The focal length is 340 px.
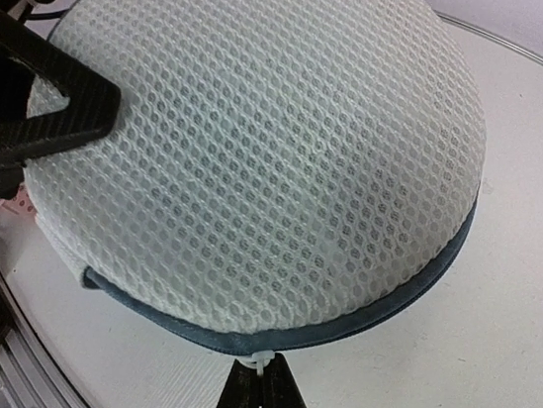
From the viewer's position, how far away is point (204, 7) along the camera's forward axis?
102 mm

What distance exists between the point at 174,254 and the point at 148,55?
2.43 inches

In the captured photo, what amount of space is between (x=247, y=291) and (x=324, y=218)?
0.091ft

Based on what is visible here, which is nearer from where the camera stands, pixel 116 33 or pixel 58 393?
pixel 116 33

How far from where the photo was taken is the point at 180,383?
0.918 ft

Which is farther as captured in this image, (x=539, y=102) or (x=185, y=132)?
(x=539, y=102)

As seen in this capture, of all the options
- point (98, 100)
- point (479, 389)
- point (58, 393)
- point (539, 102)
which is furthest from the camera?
point (539, 102)

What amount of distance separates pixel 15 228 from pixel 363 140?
0.51 meters

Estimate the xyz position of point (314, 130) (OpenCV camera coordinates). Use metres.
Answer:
(0.012, -0.021, 0.095)

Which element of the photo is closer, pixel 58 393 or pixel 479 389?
pixel 479 389

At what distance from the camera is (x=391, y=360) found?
26.2 cm

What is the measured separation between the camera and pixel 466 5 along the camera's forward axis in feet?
1.44

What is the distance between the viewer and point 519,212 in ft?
0.97

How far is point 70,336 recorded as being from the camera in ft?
1.03

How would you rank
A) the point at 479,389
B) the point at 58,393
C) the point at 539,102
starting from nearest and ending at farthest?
the point at 479,389, the point at 58,393, the point at 539,102

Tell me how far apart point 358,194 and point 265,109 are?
3.6cm

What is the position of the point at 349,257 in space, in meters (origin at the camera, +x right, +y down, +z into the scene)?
(0.021, 0.014, 0.088)

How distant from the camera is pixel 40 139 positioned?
8.1cm

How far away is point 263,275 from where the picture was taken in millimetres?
86

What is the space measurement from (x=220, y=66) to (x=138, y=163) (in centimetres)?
3.8

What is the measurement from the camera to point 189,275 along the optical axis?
8.4 cm

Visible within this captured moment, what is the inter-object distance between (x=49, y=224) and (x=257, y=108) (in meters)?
0.07

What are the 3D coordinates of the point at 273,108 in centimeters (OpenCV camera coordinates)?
(0.1, -2.8, 9.6)
